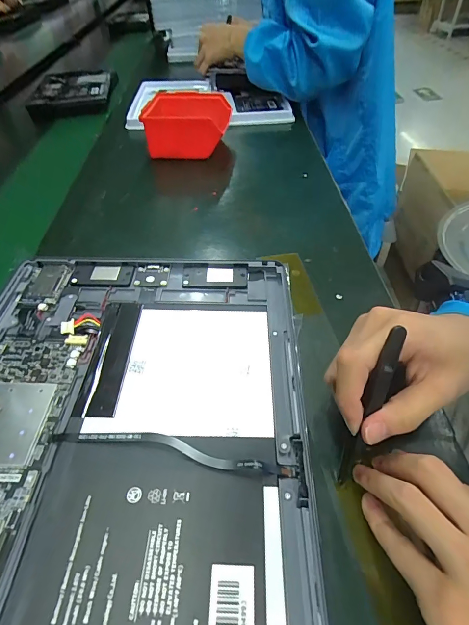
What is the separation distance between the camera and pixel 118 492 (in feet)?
0.44

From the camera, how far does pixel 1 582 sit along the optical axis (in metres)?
0.12

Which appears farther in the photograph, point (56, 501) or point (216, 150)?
point (216, 150)

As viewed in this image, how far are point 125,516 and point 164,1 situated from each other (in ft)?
5.97

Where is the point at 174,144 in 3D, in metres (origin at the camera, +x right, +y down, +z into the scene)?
(-0.098, -0.275, 0.570)

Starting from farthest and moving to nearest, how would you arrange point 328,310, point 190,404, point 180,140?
1. point 180,140
2. point 328,310
3. point 190,404

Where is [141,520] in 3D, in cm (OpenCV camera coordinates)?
(-3.4, 7.6, 12.8)

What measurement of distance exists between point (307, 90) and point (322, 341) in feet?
1.98

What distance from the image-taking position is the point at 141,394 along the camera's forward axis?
0.534 feet

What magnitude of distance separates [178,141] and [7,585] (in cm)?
58.2

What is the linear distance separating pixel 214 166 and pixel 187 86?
1.533 feet

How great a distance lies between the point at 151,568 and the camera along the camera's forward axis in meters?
0.12

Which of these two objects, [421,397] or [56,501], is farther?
[421,397]

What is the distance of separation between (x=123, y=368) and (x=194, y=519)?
0.08 meters

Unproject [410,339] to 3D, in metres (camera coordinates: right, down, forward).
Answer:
(0.105, 0.016, 0.207)

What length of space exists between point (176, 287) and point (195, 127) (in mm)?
432

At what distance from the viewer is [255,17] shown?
117.1 centimetres

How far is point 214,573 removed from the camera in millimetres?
118

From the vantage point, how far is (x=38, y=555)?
0.12m

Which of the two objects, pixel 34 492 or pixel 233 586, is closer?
pixel 233 586

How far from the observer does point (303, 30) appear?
60.3 centimetres

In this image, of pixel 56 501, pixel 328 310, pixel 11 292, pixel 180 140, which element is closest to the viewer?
pixel 56 501

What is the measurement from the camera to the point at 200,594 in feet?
0.37
